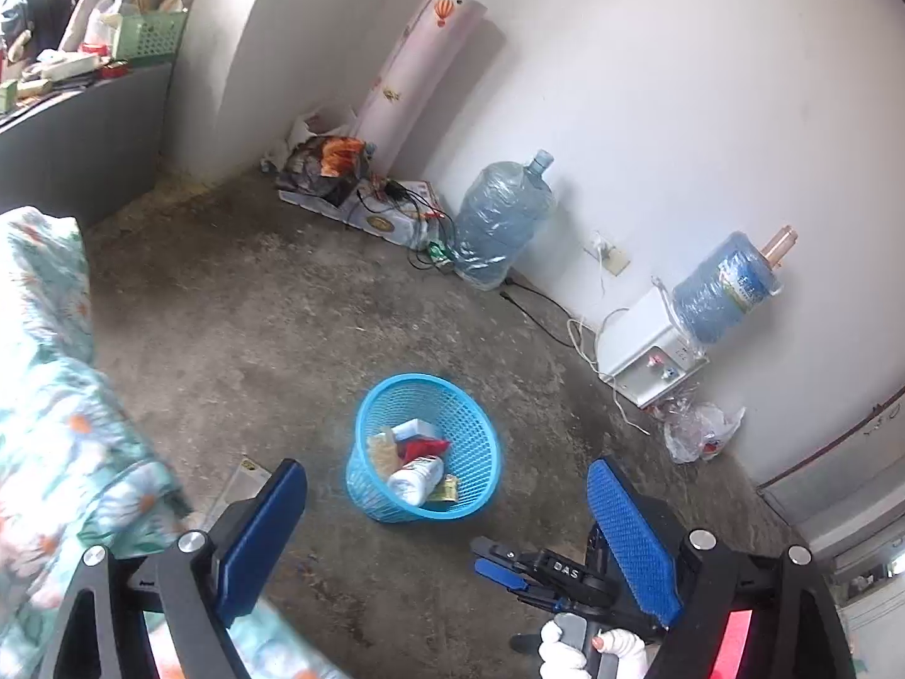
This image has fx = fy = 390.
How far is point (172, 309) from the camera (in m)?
0.700
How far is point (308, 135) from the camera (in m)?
1.058
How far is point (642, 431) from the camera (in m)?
1.356
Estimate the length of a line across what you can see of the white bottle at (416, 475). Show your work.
Real span ≈ 6.3 cm
Endpoints: (403, 466), (434, 488)
Span in the image = √((434 − 403)² + (488 − 466)²) = 38 px
